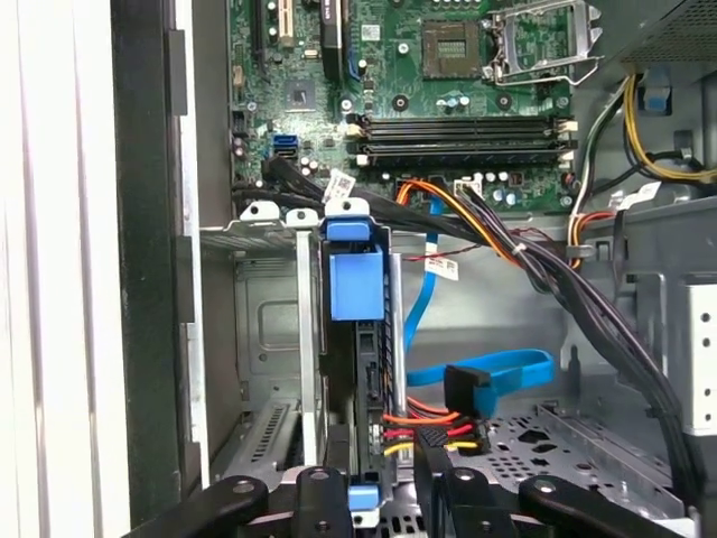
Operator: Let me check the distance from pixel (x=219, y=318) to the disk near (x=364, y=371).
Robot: About 12.7 cm
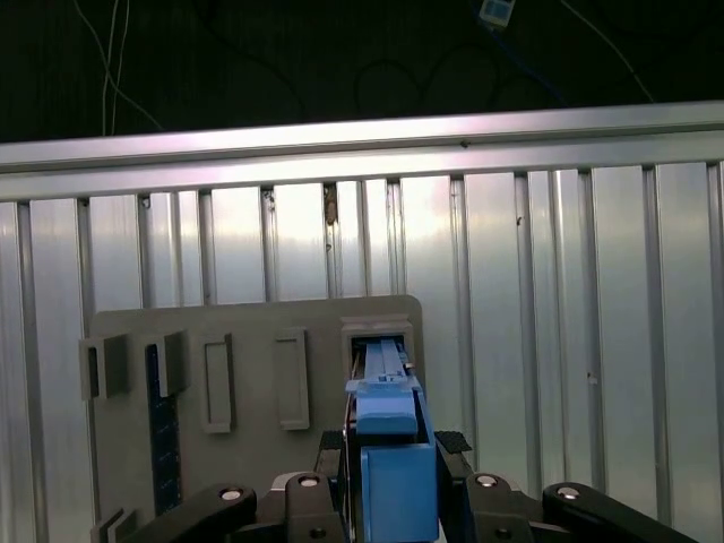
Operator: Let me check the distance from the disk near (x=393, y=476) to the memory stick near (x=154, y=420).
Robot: About 18.6 cm
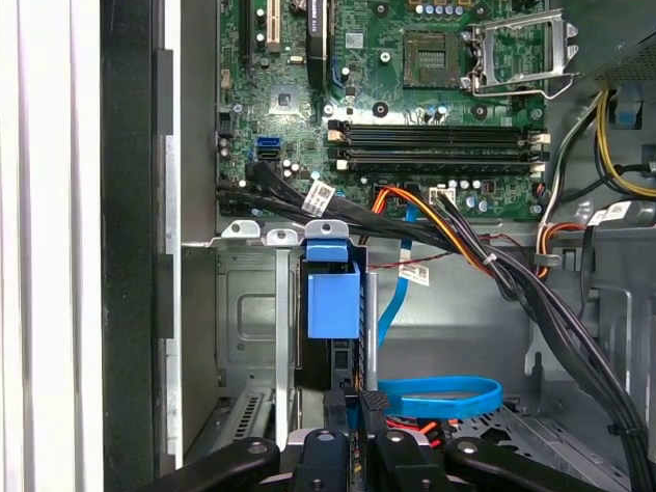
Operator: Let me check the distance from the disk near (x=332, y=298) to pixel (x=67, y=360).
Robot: About 26.8 cm
